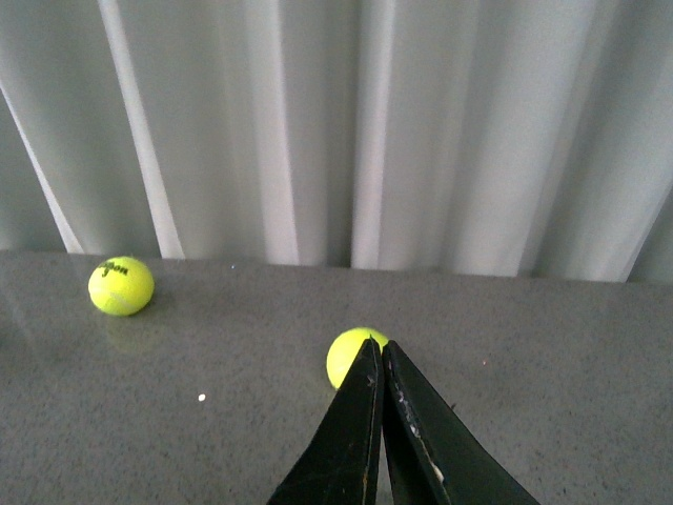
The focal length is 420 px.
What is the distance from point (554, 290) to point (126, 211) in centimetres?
62.4

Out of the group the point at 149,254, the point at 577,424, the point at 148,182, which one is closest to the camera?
the point at 577,424

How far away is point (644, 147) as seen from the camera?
489 millimetres

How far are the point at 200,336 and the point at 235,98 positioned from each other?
0.288 m

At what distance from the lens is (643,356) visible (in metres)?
0.466

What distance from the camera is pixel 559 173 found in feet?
1.778

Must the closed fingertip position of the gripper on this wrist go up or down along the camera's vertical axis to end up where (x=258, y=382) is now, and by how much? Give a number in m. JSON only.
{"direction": "down", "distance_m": 0.105}

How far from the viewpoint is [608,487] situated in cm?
34.0

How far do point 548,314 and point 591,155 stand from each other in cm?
21.0

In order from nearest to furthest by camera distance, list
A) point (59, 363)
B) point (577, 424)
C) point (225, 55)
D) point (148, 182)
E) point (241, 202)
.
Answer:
point (577, 424) → point (59, 363) → point (225, 55) → point (148, 182) → point (241, 202)

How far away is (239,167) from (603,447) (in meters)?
0.508

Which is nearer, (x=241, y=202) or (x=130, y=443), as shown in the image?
(x=130, y=443)

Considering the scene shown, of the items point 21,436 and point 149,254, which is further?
point 149,254

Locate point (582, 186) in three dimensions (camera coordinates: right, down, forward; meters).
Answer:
(0.328, -0.095, 0.556)

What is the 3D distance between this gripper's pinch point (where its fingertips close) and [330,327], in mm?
405

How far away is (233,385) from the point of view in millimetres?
423

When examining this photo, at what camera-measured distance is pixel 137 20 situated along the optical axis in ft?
1.418

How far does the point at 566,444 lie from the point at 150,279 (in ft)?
1.575

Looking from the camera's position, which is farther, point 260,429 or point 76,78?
point 76,78

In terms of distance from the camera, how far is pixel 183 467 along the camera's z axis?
0.347 meters

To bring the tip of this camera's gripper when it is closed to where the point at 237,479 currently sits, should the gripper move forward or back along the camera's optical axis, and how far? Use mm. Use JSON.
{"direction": "forward", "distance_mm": 239}

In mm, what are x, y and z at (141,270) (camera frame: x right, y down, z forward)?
(-236, 16, 504)

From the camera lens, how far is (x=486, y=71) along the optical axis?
0.466 m

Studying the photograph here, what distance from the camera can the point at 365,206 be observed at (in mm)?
550

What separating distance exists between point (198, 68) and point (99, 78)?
0.419 ft

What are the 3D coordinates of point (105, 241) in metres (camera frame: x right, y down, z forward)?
(-0.350, -0.024, 0.630)

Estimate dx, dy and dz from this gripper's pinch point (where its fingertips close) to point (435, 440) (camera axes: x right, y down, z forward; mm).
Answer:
(8, 7, -33)
